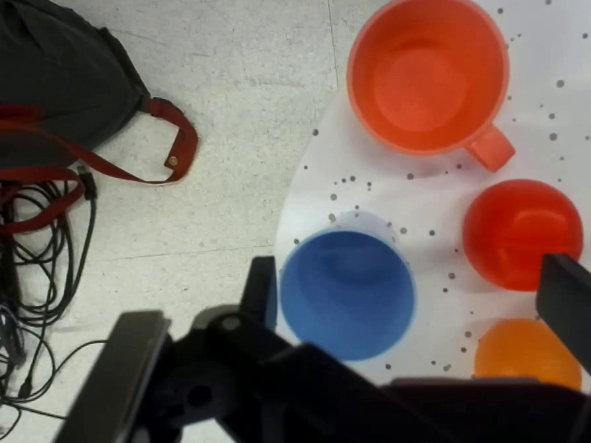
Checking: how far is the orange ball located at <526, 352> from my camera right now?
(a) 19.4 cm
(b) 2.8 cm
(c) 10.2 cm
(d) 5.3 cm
a
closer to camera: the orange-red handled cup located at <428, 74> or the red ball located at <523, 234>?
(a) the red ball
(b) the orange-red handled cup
a
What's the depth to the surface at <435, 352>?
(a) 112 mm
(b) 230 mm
b
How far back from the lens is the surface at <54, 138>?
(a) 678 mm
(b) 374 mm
a
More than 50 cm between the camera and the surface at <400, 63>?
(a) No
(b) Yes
a
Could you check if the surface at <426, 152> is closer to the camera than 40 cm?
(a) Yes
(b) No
a
